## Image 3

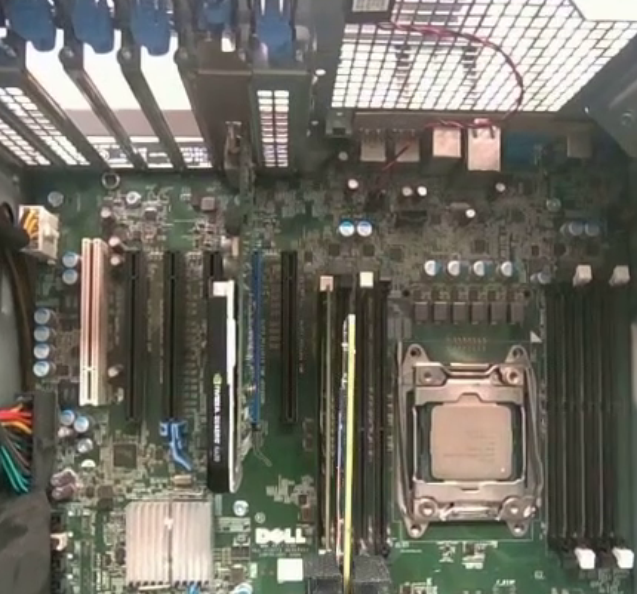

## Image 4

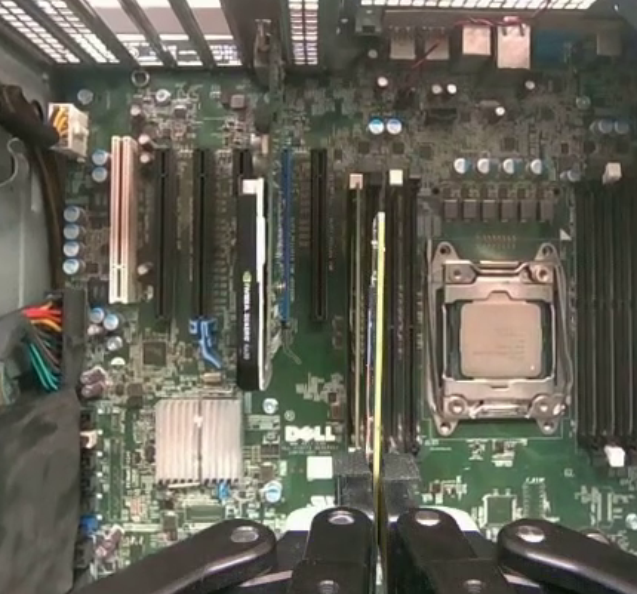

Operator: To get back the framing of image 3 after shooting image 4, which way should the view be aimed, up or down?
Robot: Up
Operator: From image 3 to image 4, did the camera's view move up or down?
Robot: Down
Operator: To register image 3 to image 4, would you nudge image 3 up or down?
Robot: Up
